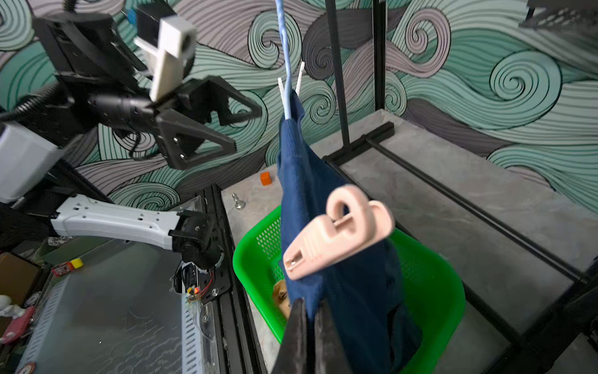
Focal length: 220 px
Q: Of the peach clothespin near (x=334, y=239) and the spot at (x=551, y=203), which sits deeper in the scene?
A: spot at (x=551, y=203)
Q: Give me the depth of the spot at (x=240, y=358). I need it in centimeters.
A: 41.6
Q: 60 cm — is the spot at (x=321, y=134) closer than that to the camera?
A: no
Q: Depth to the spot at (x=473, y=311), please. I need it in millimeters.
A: 376
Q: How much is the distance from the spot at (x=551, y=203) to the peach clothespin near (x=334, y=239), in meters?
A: 0.702
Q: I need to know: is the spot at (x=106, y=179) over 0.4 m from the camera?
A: yes
